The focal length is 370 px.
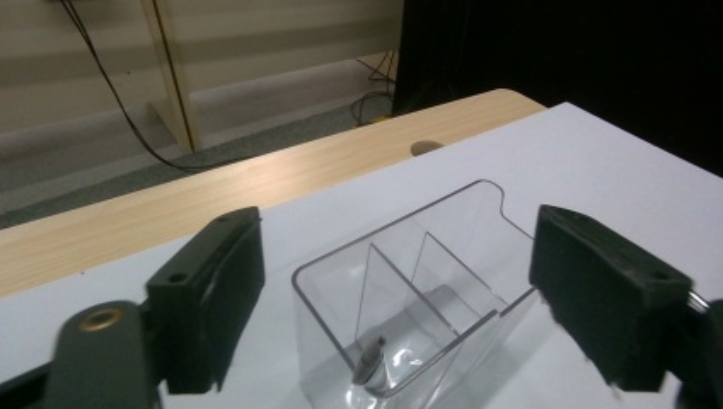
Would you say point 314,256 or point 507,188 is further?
point 507,188

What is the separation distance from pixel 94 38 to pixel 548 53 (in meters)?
1.31

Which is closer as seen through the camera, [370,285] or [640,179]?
[370,285]

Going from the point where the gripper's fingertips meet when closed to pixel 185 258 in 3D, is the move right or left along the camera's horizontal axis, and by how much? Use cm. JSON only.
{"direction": "left", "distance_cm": 4.4}

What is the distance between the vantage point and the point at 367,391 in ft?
0.39

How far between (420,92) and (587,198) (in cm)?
115.4

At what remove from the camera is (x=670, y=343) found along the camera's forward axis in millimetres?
65

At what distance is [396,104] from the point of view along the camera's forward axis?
1464 millimetres

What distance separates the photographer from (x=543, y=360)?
0.24 meters

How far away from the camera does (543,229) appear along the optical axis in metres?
0.09

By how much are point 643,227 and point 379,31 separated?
1565mm

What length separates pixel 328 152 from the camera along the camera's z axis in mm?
426

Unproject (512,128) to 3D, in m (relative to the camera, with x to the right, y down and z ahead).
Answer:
(0.188, -0.095, 0.463)

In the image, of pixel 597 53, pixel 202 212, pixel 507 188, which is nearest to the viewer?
pixel 202 212

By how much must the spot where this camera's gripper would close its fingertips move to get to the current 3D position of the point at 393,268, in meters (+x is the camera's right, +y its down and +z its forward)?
(0.004, 0.021, 0.050)

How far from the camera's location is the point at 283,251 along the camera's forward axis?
28.5 centimetres

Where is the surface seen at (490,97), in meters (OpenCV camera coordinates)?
(0.197, -0.164, 0.569)

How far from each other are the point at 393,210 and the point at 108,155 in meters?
1.44

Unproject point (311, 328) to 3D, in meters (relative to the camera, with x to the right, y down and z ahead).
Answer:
(-0.021, 0.050, 0.148)

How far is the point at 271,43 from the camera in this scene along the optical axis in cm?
139.2

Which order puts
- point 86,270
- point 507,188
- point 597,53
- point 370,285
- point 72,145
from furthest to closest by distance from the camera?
point 72,145
point 597,53
point 507,188
point 86,270
point 370,285

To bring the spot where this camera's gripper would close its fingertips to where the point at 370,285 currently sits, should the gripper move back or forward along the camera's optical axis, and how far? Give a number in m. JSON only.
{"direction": "forward", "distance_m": 0.069}

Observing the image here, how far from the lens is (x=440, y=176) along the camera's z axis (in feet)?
1.24

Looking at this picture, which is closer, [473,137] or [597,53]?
[473,137]

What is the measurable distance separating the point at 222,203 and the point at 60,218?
133 mm

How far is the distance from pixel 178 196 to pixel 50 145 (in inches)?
54.72

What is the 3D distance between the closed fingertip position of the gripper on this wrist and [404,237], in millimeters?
78
